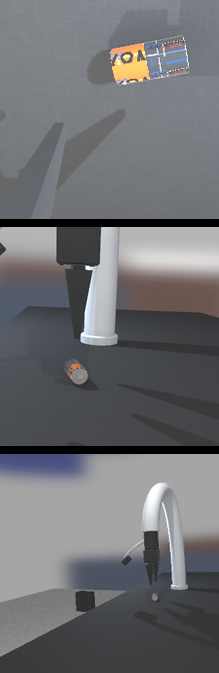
1. The spot at (83, 38) and the spot at (42, 88): which of them is farther from the lens?
the spot at (42, 88)
2. In this image, which is closer: the spot at (140, 152) or the battery at pixel (150, 60)?
the battery at pixel (150, 60)
3. Find the depth of the spot at (13, 45).
20.1 centimetres
4. Which lies at the greater depth: the spot at (126, 21) or the spot at (130, 203)?
the spot at (130, 203)
5. What distance is the spot at (63, 103) from the camera at?
24.1 centimetres
6. Give an estimate of the distance between the spot at (83, 38) and the battery at pixel (150, 60).
5.2 centimetres
7. How far do you reckon the spot at (42, 88) is from the spot at (13, 45)?
4.2 centimetres
